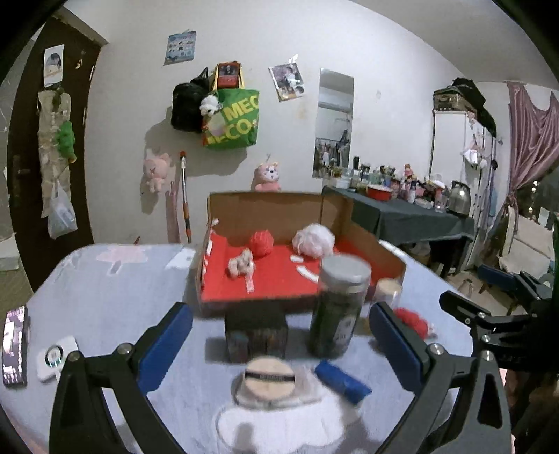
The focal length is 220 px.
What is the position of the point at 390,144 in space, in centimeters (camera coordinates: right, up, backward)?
(95.8, 84.5, -153.9)

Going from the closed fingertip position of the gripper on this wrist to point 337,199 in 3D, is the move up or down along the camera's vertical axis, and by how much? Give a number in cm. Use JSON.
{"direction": "up", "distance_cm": 14.7}

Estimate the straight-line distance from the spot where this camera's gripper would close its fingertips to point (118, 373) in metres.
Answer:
0.100

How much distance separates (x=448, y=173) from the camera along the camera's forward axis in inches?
58.71

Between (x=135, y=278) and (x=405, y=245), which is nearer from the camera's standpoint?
(x=135, y=278)

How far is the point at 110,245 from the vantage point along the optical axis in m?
0.464

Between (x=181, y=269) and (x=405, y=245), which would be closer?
(x=181, y=269)

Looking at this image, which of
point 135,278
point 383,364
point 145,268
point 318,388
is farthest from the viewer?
point 145,268

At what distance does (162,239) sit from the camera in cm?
141.9

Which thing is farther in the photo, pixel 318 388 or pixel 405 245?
pixel 405 245

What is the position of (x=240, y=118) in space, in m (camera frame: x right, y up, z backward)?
(-0.222, 0.704, -1.060)

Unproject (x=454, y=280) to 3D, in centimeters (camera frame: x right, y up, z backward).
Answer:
(174.0, -38.0, -159.4)

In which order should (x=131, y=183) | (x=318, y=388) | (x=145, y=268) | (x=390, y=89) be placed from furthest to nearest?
(x=390, y=89)
(x=131, y=183)
(x=145, y=268)
(x=318, y=388)

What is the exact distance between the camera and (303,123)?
1.335m

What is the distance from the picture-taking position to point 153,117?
3.505 feet

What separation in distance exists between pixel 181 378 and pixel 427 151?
7.903 feet

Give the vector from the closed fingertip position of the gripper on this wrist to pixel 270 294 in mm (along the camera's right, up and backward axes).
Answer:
(-16, -55, -228)

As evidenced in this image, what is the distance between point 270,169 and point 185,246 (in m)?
0.988

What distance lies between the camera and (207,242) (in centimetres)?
40.6

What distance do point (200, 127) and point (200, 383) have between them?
4.264ft

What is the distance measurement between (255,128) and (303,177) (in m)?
0.522

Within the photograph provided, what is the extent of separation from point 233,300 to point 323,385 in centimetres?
16.4

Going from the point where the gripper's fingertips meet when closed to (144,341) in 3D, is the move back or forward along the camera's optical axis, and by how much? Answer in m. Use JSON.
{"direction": "back", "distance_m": 0.064}

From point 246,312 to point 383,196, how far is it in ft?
4.207

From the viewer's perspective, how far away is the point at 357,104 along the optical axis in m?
1.344

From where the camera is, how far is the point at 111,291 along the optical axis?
0.303m

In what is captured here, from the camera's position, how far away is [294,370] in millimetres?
221
